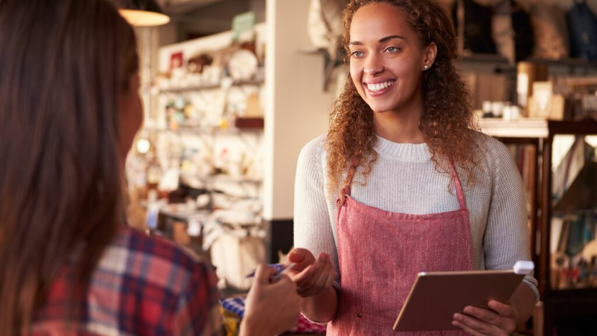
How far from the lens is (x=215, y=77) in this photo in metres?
6.70

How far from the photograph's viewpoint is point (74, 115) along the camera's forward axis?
0.94 metres

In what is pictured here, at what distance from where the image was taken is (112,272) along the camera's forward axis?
938 mm

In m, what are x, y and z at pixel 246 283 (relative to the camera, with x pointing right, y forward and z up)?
(-0.41, 5.34, -0.90)

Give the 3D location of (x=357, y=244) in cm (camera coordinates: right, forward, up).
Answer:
(16, 187, -21)

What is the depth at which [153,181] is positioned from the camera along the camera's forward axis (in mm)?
8133

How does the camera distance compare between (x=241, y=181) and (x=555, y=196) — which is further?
(x=241, y=181)

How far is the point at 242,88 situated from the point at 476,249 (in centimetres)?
504

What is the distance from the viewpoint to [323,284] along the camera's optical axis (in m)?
1.64

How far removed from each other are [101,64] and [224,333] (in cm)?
183

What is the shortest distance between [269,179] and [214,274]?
440cm

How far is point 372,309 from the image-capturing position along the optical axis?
184 centimetres

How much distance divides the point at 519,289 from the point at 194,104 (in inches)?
257

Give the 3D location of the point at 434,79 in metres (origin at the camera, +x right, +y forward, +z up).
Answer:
(0.41, 2.06, 0.27)

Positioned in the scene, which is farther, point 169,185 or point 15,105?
point 169,185

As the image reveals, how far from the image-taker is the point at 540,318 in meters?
4.05

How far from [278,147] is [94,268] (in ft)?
14.6

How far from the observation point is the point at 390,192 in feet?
6.23

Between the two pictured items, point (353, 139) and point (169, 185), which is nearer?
point (353, 139)

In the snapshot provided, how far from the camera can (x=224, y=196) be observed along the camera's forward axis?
688 centimetres

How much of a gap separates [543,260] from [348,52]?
254cm

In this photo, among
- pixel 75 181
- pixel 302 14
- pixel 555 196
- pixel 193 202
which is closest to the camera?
pixel 75 181

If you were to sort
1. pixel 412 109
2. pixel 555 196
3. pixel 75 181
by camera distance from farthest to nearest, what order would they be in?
1. pixel 555 196
2. pixel 412 109
3. pixel 75 181
